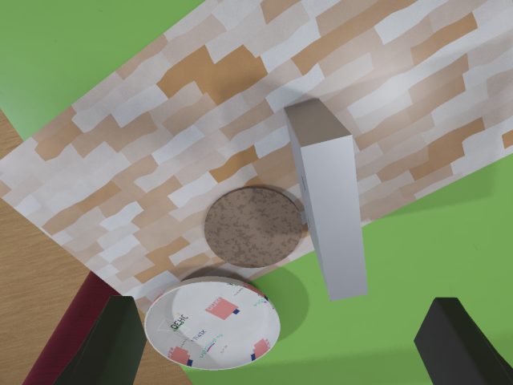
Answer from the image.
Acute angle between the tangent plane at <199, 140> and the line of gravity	90 deg
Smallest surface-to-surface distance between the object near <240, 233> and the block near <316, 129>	4 mm
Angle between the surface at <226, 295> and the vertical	90 deg
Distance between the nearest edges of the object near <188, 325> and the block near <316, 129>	70 mm
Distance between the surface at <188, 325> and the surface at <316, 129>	255 mm
